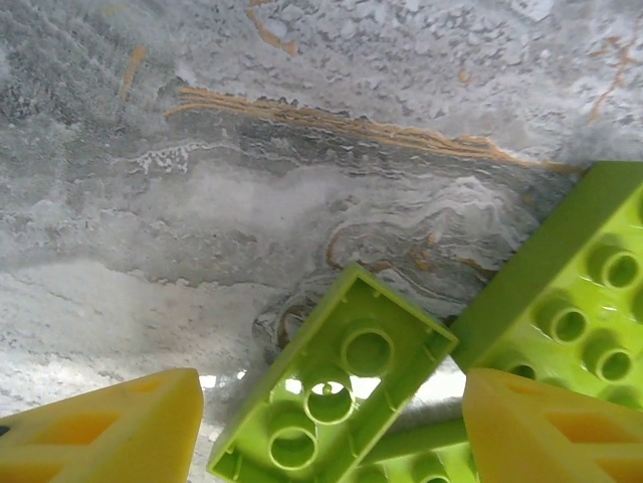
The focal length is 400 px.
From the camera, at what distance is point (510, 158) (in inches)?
3.96

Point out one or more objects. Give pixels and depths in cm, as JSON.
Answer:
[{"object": "lime green brick", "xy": [338, 343], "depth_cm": 10.0}]

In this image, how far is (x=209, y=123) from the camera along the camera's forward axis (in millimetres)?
94

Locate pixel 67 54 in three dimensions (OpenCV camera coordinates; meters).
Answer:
(-0.059, -0.042, 0.089)

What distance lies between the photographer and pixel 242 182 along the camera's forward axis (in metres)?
0.10

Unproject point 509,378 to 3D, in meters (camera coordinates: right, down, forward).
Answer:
(0.038, 0.028, 0.082)

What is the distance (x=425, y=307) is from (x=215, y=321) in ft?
0.19

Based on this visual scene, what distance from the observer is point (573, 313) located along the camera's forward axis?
90 mm

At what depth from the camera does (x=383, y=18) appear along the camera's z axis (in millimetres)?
91

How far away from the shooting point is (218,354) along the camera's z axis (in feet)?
0.35

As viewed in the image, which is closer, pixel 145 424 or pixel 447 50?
pixel 145 424

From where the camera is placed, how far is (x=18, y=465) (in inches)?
2.29

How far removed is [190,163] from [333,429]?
0.262ft

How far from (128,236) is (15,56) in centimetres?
4.6

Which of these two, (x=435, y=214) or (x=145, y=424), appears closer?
(x=145, y=424)

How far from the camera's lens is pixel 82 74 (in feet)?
0.29

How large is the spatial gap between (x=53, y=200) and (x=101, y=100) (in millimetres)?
27
